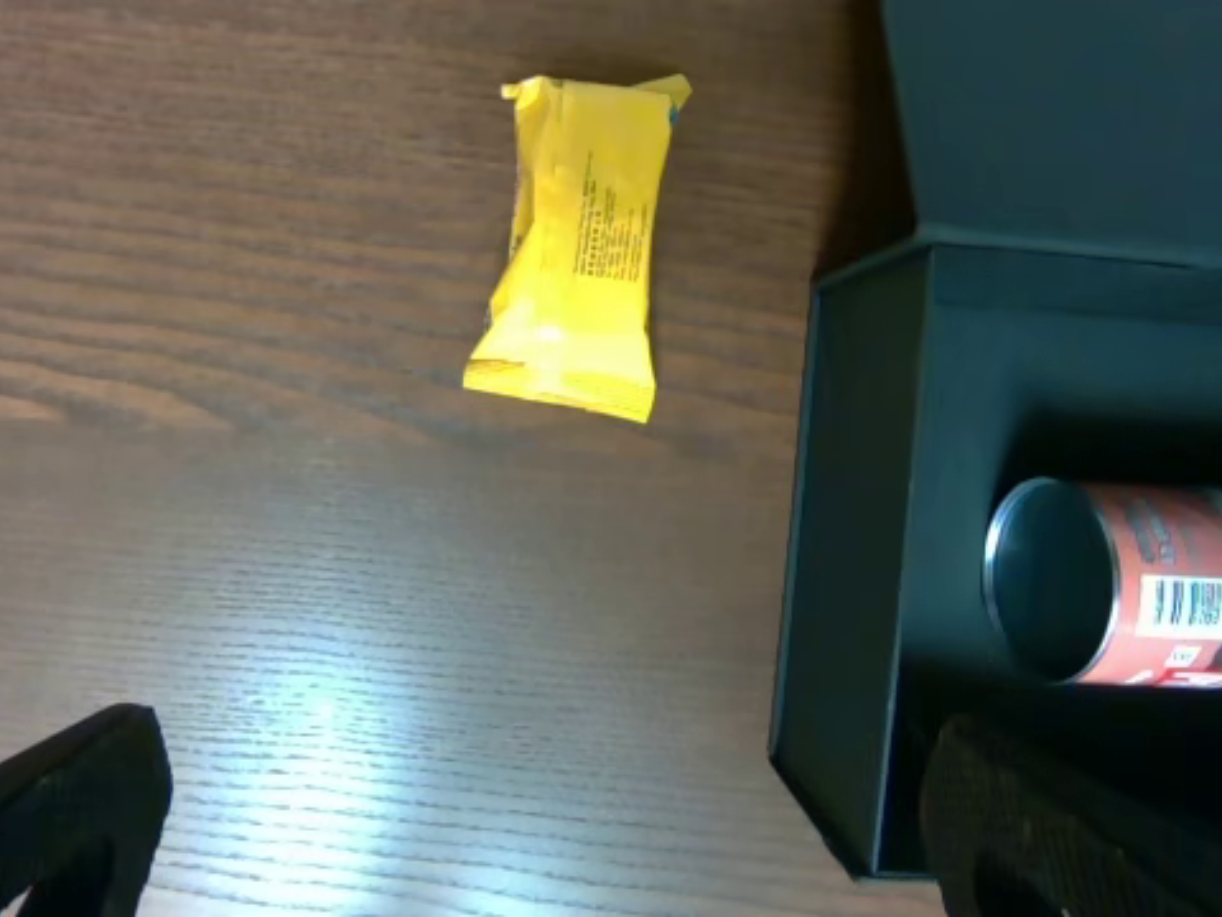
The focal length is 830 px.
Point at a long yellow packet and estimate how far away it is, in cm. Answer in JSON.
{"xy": [561, 355], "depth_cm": 27.7}
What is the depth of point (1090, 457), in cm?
30.8
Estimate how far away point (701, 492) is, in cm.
30.6
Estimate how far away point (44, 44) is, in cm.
28.7
